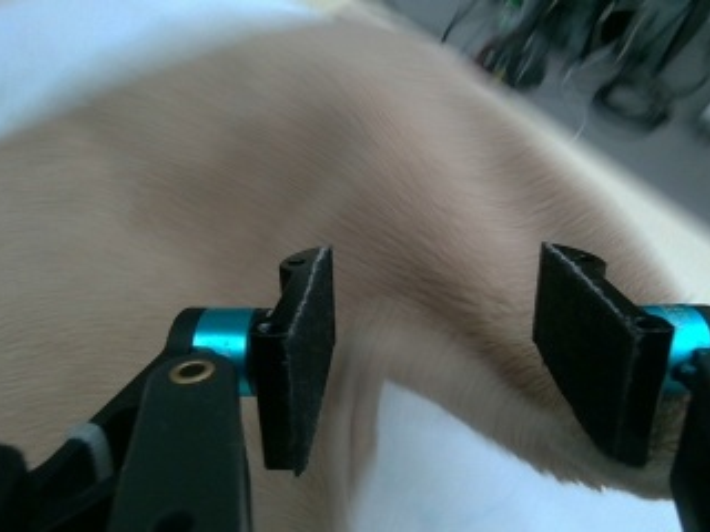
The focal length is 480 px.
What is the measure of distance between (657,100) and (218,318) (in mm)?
1615

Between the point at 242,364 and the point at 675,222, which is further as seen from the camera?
the point at 675,222

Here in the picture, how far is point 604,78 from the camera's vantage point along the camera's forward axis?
4.574ft

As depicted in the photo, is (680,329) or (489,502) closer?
(680,329)

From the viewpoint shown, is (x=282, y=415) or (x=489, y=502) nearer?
(x=282, y=415)

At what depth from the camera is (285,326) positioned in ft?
0.254

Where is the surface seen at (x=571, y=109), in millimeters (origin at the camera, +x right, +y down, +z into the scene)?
(615, -445, 1329)

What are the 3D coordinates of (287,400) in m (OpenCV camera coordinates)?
(-0.011, 0.021, 0.077)

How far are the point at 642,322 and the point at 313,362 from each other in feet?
0.184

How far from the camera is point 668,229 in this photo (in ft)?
0.978

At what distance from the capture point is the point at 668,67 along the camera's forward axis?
4.628 ft

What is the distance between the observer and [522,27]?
4.815 ft

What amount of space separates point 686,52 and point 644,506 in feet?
5.665

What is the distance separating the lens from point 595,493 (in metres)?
0.222

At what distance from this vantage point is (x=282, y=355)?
7.5cm

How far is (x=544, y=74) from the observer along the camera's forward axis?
140.9 centimetres

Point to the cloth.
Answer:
(138, 200)

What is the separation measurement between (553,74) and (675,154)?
426mm
